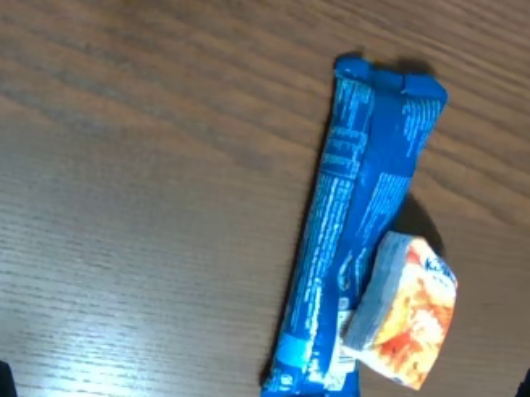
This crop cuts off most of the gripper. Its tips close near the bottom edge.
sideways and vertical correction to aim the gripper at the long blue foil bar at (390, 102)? 0.066 m right and 0.002 m up in the gripper's frame.
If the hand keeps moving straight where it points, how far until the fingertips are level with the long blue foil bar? Estimated 0.197 m.
